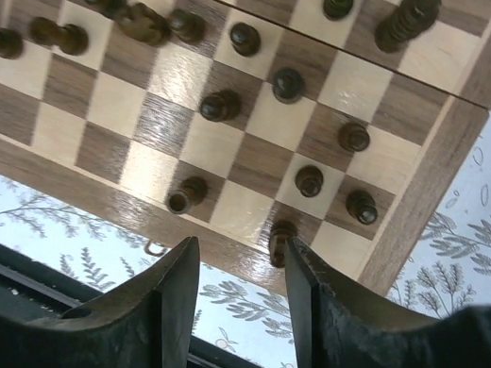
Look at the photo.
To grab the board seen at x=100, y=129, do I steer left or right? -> left
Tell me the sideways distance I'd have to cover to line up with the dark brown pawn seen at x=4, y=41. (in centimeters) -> left by 13.1
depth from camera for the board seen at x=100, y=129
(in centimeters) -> 22.1
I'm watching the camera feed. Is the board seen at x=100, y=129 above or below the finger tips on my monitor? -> above
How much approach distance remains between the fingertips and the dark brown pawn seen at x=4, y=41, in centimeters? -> 11.7
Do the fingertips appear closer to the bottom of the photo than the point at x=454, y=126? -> yes
